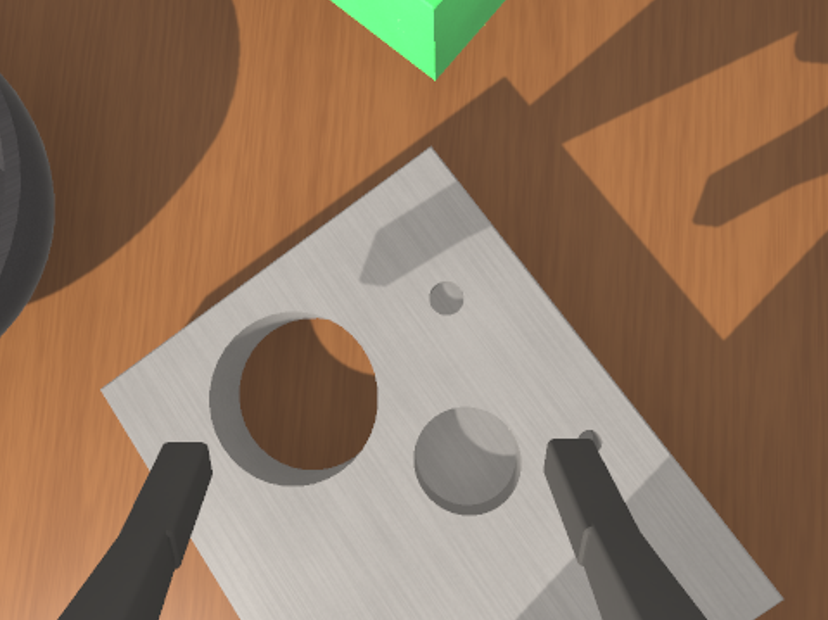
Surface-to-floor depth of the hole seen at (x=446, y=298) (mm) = 3 mm
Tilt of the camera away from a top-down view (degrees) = 6°
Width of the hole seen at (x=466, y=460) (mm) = 25 mm
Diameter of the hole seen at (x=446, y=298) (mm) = 8 mm
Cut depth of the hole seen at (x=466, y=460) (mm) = 10 mm
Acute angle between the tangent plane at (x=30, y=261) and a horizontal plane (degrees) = 74°
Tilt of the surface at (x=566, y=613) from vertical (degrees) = 90°
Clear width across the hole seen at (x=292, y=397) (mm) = 43 mm
